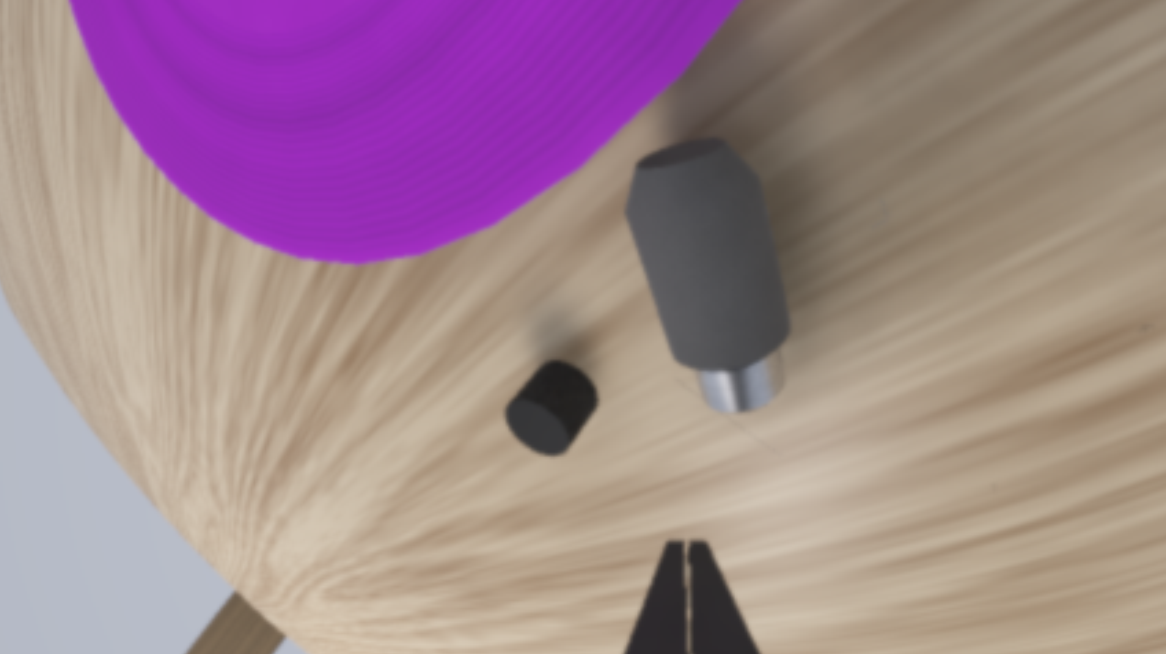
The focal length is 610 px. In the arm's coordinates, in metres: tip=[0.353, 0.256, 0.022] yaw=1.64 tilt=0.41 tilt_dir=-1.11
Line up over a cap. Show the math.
Cap: at (551, 408)
Going straight down, the gripper lands at: (720, 471)
Gap right in the picture ≈ -0.037 m
Gap up in the picture ≈ 0.022 m
Picture right, in the arm's axes = (cos(yaw), sin(yaw)) = (cos(1.64), sin(1.64)) = (-0.069, 0.998)
Picture up, in the arm's axes = (-sin(yaw), cos(yaw)) = (-0.998, -0.069)
Move = gap right * picture right + gap up * picture up = -0.037 * (-0.069, 0.998) + 0.022 * (-0.998, -0.069) = (-0.019, -0.038) m
Goal = tip + move = (0.353, 0.256) + (-0.019, -0.038) = (0.334, 0.218) m
Length of the move = sqrt((-0.019)^2 + (-0.038)^2) = 0.042 m
Lined up to begin with (within 0.02 m)? 0.042 >= 0.02, so no
